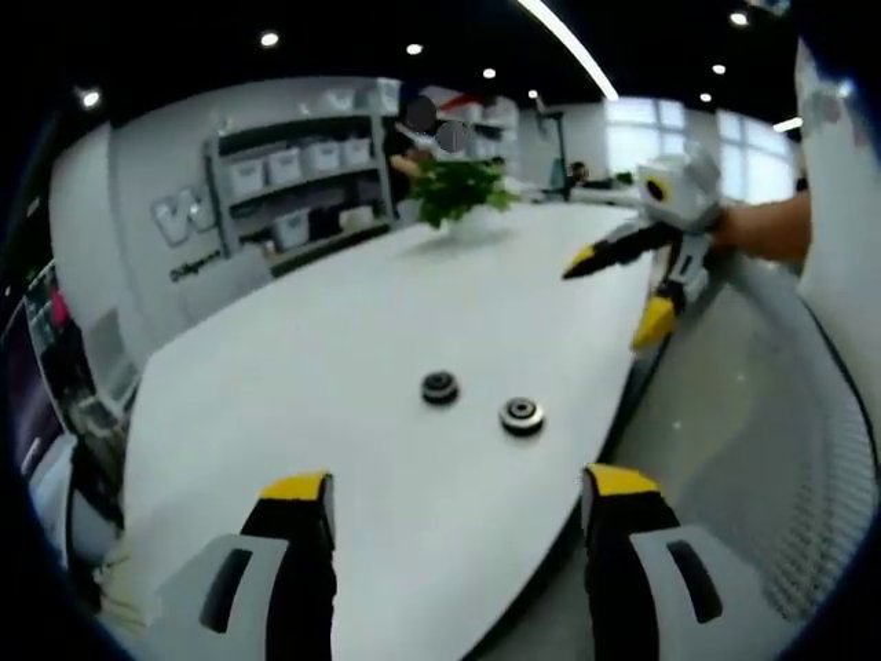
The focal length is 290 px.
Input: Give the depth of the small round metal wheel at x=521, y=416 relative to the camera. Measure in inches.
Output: 10.4 inches
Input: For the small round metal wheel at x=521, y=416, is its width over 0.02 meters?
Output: yes
